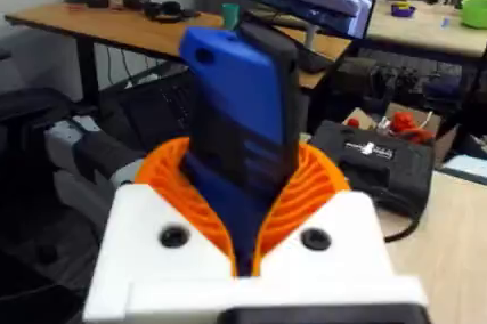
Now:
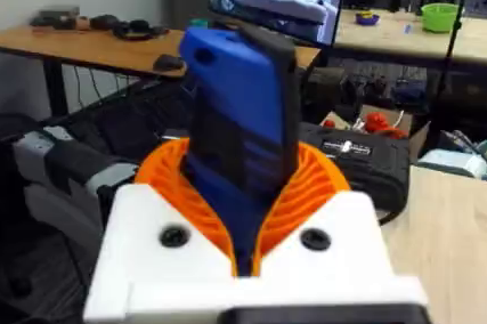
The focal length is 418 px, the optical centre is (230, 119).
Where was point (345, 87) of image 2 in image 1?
[375, 79]
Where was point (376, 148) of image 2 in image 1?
[399, 152]
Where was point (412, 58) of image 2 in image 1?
[447, 55]
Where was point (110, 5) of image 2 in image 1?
out of view
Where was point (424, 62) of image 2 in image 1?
[460, 59]
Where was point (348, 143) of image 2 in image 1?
[370, 145]
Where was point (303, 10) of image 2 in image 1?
[336, 2]
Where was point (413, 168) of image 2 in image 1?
[435, 174]
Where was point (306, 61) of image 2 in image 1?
[335, 51]
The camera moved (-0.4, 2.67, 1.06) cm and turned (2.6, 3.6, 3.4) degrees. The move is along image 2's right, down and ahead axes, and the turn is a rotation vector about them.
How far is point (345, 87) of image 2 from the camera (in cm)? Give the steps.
Same point in image 1: (375, 79)
Lens distortion: small
With the camera's turn undone = (375, 79) rotated by (-2.6, -3.6, -3.4) degrees = (344, 91)
Disparity in y = 91 − 87 = 4 px, too small to triangulate
Depth by eye ≈ 298.8 cm
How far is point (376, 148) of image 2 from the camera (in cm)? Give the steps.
Same point in image 1: (399, 152)
Lens distortion: small
With the camera's turn undone = (399, 152) rotated by (-2.6, -3.6, -3.4) degrees = (372, 161)
Disparity in y = 161 − 148 = 13 px
Pixels from centre = 161 − 119 = 42 px
Depth = (focal length × move down − pixels from centre × move ahead) / disparity = (418 × 2.67 − 42 × 1.06) / 13 = (1116.06 − 44.52) / 13 = 1071.54 / 13 = 82.4 cm
